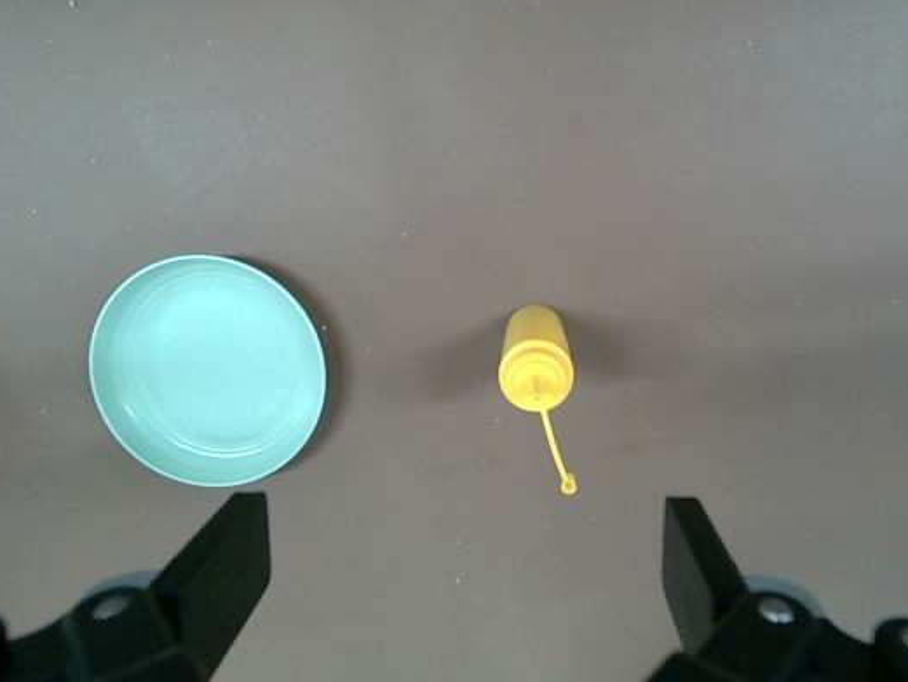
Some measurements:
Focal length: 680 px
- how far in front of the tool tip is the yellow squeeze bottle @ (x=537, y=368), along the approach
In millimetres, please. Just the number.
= 253
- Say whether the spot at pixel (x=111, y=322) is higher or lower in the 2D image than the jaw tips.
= higher
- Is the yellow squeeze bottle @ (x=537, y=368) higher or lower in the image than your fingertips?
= higher
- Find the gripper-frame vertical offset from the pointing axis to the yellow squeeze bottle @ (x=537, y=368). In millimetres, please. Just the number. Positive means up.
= -33
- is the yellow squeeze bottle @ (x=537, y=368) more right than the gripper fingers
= yes
